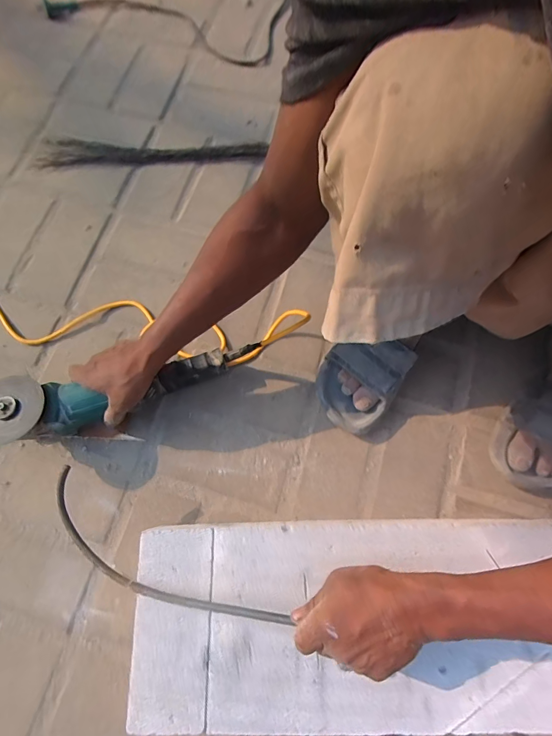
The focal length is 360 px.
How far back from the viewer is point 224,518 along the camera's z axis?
0.496 m

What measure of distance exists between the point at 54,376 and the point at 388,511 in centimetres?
54.6

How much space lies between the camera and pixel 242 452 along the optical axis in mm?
528

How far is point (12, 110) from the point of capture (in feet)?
2.287

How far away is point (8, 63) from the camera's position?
2.398 feet

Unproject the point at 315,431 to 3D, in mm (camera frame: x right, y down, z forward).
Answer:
(58, 97, 542)

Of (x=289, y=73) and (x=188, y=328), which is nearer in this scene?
(x=289, y=73)

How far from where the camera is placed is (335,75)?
19.0cm

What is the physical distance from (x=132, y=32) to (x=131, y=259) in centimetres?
52.3

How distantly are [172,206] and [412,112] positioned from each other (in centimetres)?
60.5

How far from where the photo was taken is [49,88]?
740 millimetres

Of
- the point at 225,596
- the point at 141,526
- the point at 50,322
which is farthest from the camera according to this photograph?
the point at 50,322

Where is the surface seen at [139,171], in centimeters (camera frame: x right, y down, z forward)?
(-25.2, -35.7, 67.8)

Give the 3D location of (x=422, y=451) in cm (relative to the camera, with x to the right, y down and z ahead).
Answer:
(21.3, 12.4, 53.4)

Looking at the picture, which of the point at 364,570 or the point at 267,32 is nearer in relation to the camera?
the point at 364,570

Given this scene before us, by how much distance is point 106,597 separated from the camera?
45.2 centimetres

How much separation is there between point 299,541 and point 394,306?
1.088 ft

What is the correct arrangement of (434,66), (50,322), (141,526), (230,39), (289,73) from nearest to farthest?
(434,66) < (289,73) < (141,526) < (50,322) < (230,39)

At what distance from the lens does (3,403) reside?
44.7 cm

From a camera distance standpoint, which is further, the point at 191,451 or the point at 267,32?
the point at 267,32

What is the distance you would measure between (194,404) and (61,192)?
471mm

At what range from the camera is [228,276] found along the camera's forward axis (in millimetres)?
397

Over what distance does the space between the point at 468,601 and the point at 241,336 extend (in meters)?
0.447
